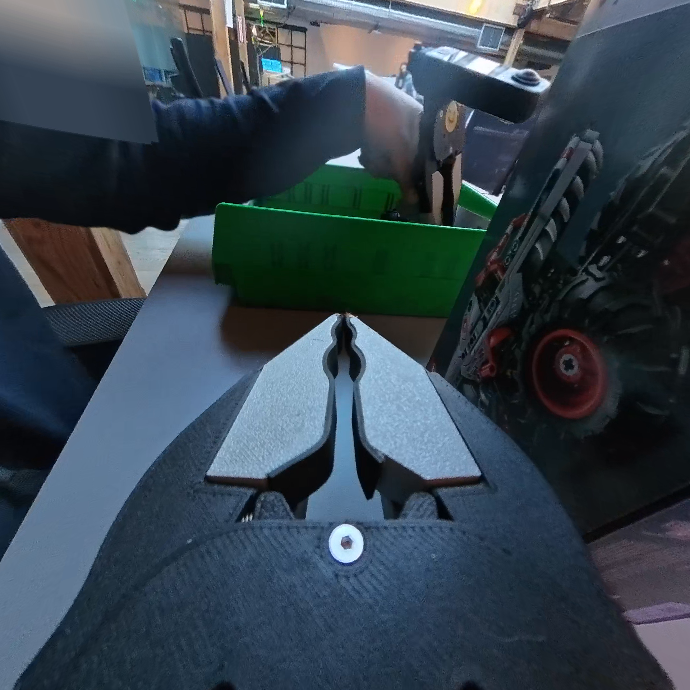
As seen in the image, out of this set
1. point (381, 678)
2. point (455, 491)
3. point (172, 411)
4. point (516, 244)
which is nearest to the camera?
point (381, 678)

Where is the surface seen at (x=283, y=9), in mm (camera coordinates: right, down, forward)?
(-1039, -5657, 4882)

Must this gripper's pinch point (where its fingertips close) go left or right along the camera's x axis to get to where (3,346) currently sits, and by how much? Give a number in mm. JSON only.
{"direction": "left", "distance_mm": 237}

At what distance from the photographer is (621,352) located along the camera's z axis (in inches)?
2.94

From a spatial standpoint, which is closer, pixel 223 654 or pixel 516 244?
pixel 223 654

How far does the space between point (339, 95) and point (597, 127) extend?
281 mm

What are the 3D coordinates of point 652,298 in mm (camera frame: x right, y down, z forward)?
(73, -11, 69)

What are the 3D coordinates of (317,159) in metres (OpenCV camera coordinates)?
(-0.030, -0.206, 0.320)

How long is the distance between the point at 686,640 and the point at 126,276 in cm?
126.3

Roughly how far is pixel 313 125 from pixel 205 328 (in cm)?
23.4

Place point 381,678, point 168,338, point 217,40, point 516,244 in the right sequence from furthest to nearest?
point 217,40
point 168,338
point 516,244
point 381,678

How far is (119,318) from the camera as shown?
37.0 cm

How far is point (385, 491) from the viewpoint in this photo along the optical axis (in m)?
0.072

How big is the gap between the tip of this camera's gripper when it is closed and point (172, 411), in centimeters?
13.9

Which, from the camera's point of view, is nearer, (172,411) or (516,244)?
(516,244)

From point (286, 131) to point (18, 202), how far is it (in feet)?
0.838

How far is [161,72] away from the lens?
4.730 metres

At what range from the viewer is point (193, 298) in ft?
0.975

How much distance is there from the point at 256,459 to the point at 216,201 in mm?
345

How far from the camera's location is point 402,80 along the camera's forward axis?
3.588 m

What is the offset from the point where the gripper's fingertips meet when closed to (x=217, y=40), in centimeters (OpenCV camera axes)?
(-157.4, -373.5, 341.4)

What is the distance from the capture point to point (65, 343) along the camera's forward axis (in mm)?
337

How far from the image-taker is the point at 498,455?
0.069 m

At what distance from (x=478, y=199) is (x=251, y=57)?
22.591ft

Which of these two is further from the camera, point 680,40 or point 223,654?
point 680,40

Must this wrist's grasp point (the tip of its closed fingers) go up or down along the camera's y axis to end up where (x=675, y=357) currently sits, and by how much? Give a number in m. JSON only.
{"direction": "down", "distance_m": 0.017}

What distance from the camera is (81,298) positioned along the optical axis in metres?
0.880
